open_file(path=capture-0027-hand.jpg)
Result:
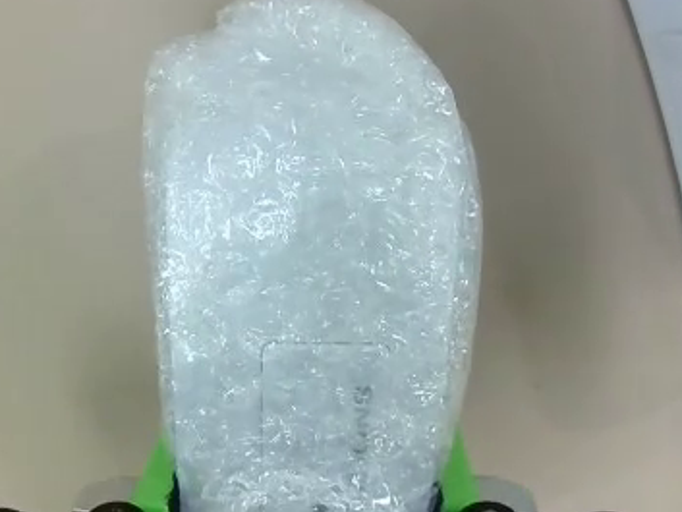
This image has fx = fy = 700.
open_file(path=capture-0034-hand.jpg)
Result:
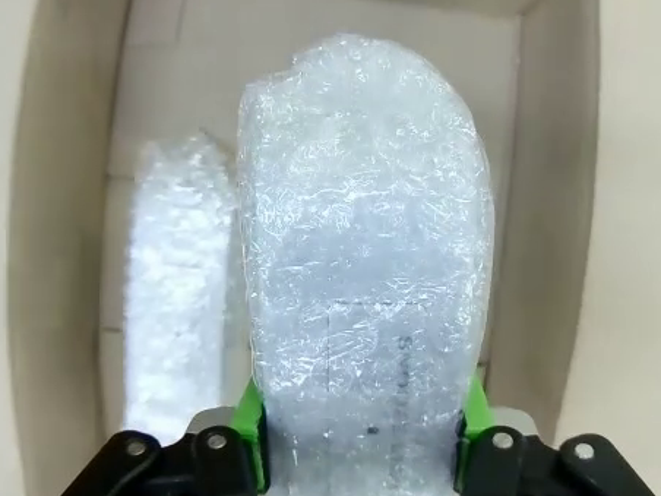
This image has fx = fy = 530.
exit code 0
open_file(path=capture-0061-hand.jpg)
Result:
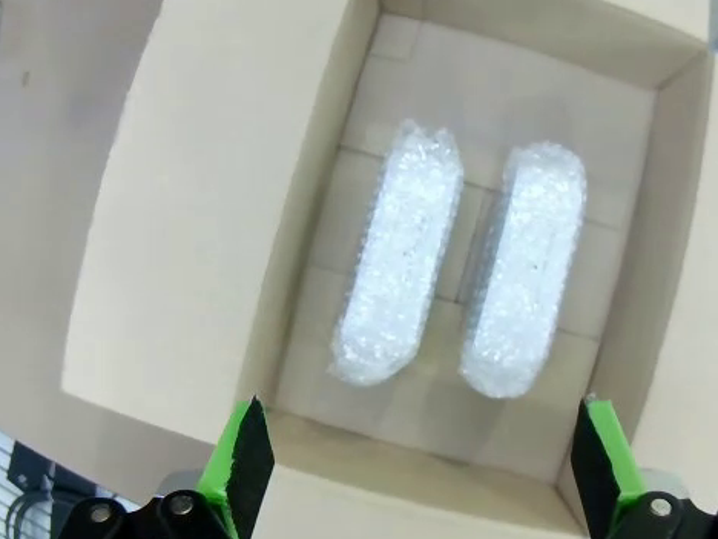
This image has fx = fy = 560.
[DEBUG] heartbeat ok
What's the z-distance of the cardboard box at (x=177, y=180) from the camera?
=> 0.333 m.
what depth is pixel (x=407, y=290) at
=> 0.355 m.
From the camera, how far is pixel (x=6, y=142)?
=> 0.479 m.
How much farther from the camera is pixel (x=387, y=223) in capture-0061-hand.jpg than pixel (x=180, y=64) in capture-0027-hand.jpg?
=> 0.252 m.
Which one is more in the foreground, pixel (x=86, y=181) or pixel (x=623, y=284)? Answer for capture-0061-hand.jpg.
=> Pixel (x=623, y=284).
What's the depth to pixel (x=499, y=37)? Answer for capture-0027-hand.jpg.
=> 0.169 m.
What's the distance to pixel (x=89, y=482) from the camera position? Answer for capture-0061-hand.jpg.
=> 0.616 m.
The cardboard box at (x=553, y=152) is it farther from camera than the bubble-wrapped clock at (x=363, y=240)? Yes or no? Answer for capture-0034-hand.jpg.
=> Yes.
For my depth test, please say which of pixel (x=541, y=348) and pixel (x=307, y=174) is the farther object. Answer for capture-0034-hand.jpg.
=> Pixel (x=541, y=348).
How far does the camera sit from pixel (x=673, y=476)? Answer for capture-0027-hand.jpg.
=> 0.207 m.
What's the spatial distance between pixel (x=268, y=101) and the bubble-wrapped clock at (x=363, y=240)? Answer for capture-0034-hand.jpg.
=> 0.035 m.
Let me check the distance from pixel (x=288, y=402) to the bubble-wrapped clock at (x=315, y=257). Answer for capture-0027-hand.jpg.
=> 0.024 m.
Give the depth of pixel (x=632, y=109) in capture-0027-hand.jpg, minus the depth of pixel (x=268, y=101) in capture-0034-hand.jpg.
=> 0.067 m.
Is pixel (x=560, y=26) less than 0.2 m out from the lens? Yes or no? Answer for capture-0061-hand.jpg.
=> No.
